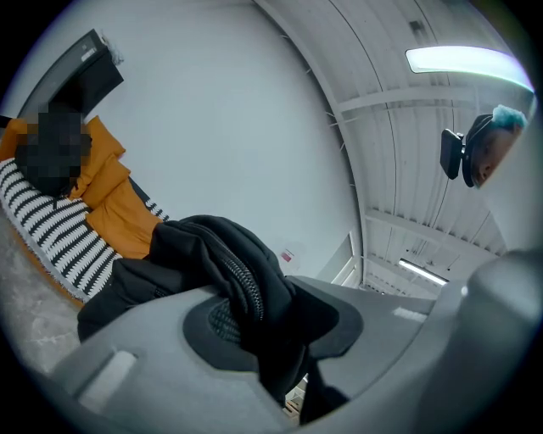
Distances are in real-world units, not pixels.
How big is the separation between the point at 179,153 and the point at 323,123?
0.71 metres

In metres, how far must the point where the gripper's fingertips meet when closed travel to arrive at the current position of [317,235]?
0.81

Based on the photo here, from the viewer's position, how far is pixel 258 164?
51.9cm

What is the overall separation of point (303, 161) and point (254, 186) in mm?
283

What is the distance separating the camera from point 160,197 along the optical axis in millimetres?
386

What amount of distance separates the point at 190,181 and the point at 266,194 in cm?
32.4

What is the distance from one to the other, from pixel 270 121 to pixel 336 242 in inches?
38.98

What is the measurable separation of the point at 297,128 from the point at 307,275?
1006 millimetres

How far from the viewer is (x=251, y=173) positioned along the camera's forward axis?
1.704 ft

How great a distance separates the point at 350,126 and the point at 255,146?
67.2 cm

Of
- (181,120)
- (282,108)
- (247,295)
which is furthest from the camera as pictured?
(282,108)

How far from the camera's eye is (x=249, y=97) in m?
0.40

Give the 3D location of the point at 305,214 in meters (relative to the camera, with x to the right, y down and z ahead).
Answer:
(0.195, -0.014, 0.735)

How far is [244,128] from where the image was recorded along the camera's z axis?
0.44 m

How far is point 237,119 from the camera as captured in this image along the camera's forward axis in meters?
0.41

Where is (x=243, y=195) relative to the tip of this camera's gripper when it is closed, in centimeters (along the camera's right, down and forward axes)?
(-13.1, -14.4, 42.7)

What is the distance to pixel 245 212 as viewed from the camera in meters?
0.56

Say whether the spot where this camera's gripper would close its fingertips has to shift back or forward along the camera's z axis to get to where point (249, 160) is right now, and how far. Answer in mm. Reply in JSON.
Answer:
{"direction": "forward", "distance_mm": 388}

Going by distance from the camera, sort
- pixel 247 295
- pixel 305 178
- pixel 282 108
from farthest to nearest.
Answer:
pixel 305 178
pixel 282 108
pixel 247 295

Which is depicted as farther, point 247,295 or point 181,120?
point 181,120

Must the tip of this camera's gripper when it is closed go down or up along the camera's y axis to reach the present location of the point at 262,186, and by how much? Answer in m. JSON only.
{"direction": "up", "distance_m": 0.189}

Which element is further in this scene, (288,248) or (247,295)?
(288,248)

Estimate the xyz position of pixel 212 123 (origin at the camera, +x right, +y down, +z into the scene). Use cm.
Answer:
(-21.9, -34.1, 38.2)

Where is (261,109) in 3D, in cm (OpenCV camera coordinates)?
(-4.4, -44.0, 43.6)

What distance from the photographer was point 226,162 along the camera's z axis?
458 mm

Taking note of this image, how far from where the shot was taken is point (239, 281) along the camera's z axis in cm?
7.3

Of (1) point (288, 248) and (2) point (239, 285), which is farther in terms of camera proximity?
(1) point (288, 248)
